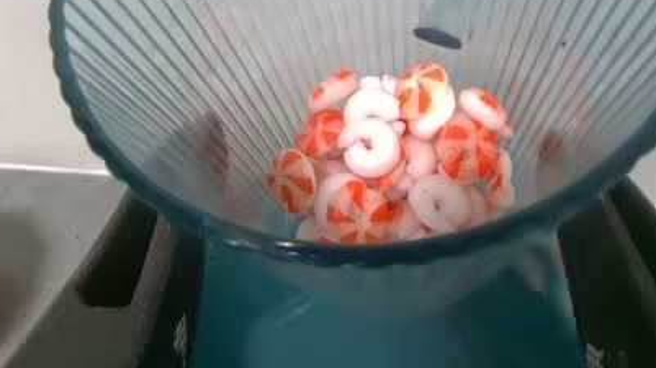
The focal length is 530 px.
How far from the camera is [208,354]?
340mm

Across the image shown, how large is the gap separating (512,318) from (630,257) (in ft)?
0.81

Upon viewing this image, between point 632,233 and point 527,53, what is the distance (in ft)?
0.19

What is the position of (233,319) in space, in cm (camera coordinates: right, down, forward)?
(-6.3, 9.0, 35.7)

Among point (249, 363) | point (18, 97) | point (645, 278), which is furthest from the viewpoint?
point (18, 97)

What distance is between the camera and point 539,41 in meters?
0.13

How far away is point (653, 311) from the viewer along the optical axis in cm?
7.9

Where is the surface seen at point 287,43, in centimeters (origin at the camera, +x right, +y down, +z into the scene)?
(-1.1, -4.0, 14.9)

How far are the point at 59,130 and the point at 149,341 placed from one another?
460 millimetres

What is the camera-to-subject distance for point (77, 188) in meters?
0.49

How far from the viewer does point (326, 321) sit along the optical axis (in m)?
0.37

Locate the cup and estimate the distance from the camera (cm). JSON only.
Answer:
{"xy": [390, 20], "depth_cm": 15.6}

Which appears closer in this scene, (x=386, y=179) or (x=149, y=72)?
(x=149, y=72)

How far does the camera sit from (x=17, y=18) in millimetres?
389

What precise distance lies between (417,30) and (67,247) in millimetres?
402

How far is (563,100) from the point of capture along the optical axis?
120mm

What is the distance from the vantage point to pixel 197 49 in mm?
126

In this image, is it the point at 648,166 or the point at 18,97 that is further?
the point at 18,97
